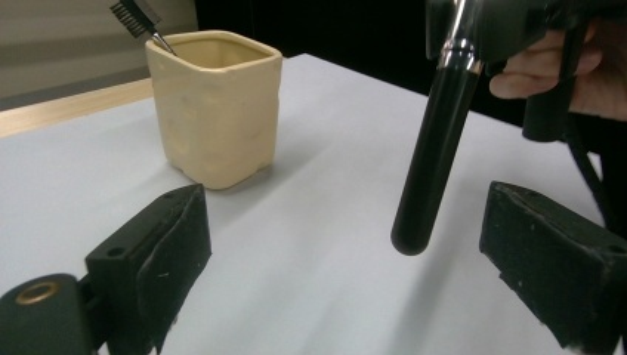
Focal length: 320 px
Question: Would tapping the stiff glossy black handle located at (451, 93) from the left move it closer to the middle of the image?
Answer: no

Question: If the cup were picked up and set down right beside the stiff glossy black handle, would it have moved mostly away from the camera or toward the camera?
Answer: toward the camera

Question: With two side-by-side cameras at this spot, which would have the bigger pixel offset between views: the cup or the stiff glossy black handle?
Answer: the stiff glossy black handle

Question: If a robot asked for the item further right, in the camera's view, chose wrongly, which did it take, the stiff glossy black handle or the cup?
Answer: the cup

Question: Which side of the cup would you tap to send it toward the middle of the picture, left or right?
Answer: left

